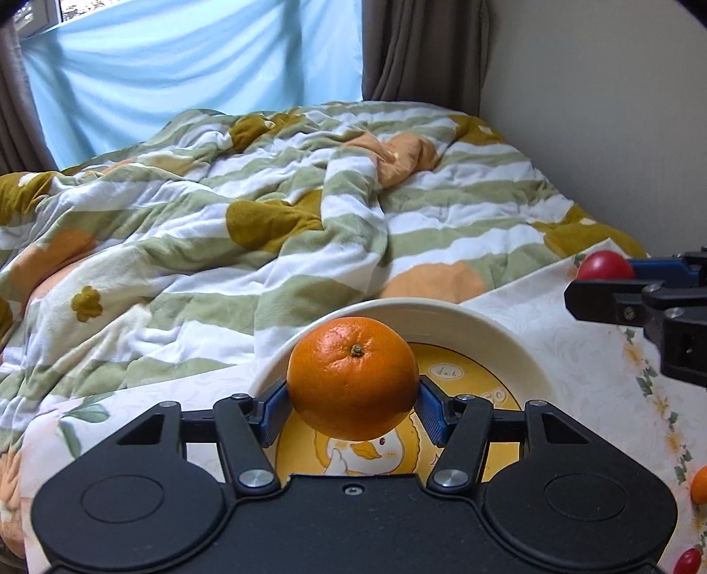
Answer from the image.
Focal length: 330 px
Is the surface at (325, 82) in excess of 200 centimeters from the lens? no
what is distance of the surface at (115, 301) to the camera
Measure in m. 0.449 meters
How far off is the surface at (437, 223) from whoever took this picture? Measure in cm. 59.7 centimeters
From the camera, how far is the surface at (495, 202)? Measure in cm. 62.0 centimeters
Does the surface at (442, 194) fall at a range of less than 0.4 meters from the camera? no
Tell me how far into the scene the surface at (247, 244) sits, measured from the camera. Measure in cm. 52.0 centimeters
